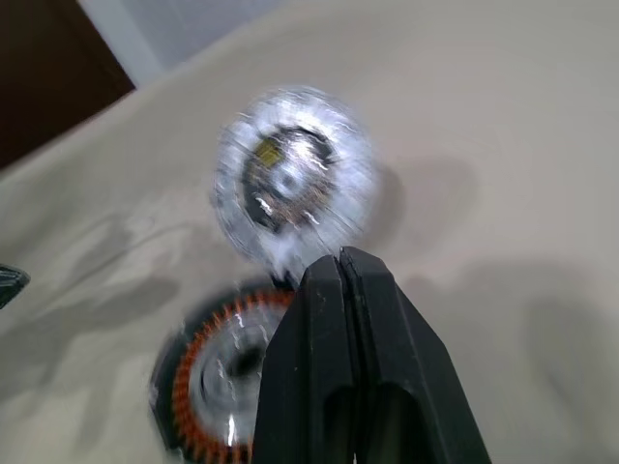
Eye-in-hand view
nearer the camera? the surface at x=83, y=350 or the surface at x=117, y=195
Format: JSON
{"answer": "surface at x=83, y=350"}
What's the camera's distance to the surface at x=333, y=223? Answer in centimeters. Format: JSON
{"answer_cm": 17.6}
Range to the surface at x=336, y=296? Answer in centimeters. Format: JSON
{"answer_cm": 7.4}
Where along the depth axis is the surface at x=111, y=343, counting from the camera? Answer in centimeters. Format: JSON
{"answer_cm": 23.1}
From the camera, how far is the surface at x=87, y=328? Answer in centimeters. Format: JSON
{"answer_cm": 25.0}
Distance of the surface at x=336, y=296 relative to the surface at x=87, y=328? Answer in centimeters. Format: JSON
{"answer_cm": 23.5}
